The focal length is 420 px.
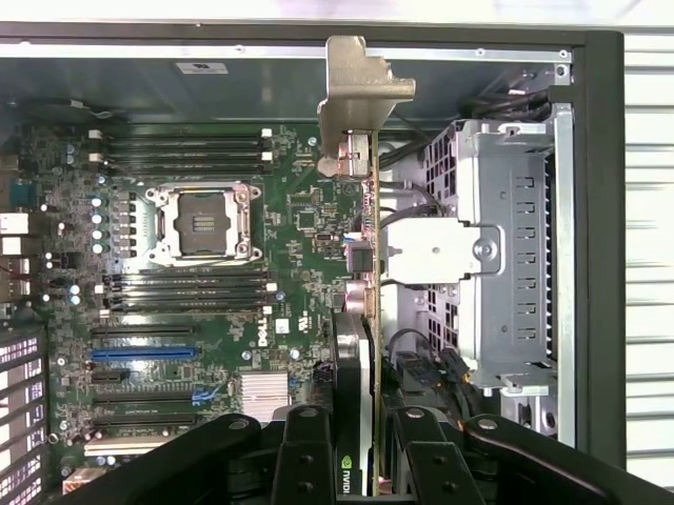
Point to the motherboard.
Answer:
(296, 242)

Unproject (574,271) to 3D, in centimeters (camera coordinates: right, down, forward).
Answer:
(14.1, 0.9, 24.4)

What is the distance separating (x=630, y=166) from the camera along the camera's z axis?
0.396m

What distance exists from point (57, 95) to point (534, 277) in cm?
38.0

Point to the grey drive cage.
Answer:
(506, 254)

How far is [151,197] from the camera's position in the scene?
37.0 centimetres

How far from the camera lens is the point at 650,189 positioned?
39.7 centimetres

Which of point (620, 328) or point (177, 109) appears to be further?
point (177, 109)

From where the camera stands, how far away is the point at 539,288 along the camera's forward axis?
1.024ft

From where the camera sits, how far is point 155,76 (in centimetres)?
27.0

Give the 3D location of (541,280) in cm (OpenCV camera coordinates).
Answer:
(15.6, 1.7, 31.2)

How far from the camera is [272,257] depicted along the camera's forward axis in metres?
0.378

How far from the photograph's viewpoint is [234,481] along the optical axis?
9.6 cm

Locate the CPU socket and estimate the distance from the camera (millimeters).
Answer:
[205,221], 372 millimeters

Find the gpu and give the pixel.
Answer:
[353, 105]

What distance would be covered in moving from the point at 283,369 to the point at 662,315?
368 mm

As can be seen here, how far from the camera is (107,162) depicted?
362mm

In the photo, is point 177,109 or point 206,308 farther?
point 206,308

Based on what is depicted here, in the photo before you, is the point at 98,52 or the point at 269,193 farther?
the point at 269,193

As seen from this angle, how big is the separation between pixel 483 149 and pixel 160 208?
0.900 feet

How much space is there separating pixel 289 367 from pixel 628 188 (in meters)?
0.366
